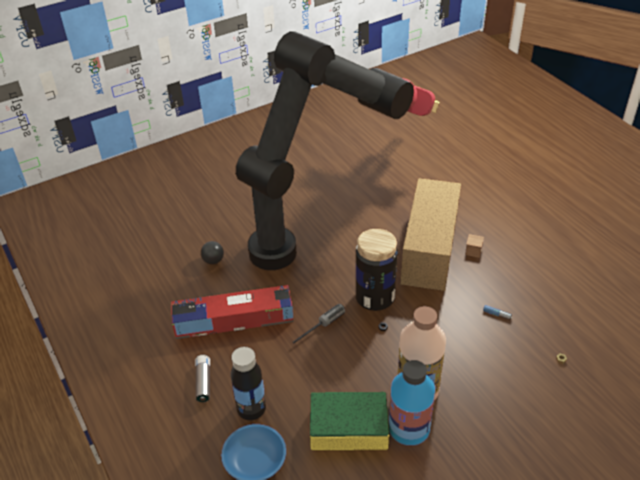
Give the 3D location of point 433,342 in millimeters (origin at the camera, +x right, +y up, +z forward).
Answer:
(149, -135, 996)

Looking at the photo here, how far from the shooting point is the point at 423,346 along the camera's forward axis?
0.995 metres

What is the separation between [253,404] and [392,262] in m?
0.294

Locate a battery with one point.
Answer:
(202,379)

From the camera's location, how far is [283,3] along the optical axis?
4.972 feet

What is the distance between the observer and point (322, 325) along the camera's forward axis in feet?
3.876

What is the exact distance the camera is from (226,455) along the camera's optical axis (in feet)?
3.308

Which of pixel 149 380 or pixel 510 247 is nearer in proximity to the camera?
pixel 149 380

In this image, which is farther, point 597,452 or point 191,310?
point 191,310

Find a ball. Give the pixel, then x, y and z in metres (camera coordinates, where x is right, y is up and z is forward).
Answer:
(212,252), at (-0.179, -0.021, 1.264)

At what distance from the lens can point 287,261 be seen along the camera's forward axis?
50.03 inches

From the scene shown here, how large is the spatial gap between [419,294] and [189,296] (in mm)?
375

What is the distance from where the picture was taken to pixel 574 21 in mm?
2181

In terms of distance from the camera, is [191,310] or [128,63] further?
[128,63]

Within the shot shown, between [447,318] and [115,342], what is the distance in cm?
51.9

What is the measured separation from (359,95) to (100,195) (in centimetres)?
56.1

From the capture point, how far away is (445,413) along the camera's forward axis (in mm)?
1065

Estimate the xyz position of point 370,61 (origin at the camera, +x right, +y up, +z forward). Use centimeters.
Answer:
(11.5, 40.8, 172.9)

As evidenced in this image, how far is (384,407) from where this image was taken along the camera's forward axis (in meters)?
1.028
